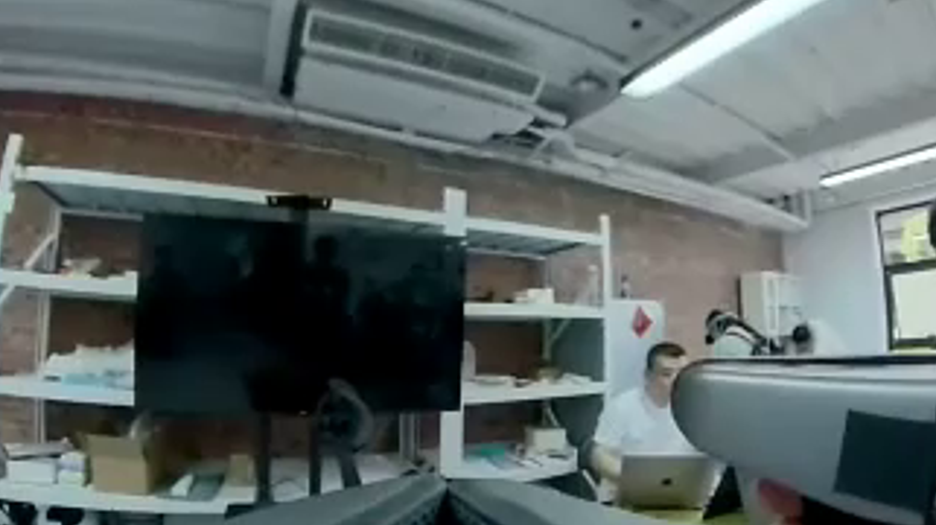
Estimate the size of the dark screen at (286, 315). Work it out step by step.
Physical size: about 120.4 cm
Opposite edges: (135, 315), (462, 315)
Size in the image = 462 - 135 = 327 px
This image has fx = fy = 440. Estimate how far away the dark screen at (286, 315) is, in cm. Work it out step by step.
Depth = focal length * physical size / size in the image = 440 * 120.4 / 327 = 162.0 cm
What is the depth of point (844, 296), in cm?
387.6
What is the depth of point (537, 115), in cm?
260.9
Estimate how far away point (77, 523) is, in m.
1.426
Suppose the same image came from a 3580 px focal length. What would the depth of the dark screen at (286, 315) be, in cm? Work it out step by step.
Depth = focal length * physical size / size in the image = 3580 * 120.4 / 327 = 1318.1 cm
